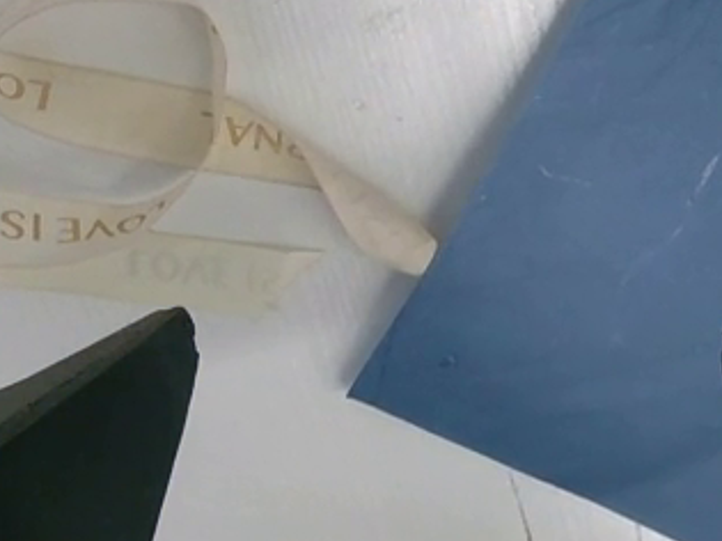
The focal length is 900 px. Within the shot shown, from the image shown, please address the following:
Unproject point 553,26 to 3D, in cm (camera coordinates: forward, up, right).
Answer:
(27.8, 7.8, 6.1)

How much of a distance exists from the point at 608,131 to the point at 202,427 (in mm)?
171

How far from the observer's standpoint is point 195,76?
0.284 m

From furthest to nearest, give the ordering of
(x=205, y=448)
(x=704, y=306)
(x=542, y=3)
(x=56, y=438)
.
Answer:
(x=205, y=448)
(x=704, y=306)
(x=542, y=3)
(x=56, y=438)

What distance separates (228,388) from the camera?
1.043 ft

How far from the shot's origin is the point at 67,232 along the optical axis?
0.280 meters

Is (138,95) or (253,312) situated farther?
(253,312)

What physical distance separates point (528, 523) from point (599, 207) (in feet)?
0.405

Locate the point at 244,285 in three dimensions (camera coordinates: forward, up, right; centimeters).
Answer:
(30.6, -0.5, -3.8)

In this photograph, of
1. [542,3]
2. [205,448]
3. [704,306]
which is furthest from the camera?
[205,448]

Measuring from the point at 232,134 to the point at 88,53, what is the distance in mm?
48

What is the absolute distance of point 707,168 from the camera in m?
0.287

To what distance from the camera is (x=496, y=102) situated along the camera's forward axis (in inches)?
11.26

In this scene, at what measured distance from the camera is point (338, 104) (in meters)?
0.287

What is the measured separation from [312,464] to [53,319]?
0.100 m

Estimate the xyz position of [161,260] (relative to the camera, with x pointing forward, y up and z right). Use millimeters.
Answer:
(303, 4, -64)

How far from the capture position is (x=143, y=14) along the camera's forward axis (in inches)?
10.93

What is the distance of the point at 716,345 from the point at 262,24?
18.8cm

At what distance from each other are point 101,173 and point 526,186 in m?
0.136

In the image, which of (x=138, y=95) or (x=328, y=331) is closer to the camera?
(x=138, y=95)

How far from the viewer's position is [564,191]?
0.952ft

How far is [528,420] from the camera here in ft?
1.039

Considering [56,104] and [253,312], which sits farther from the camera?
[253,312]
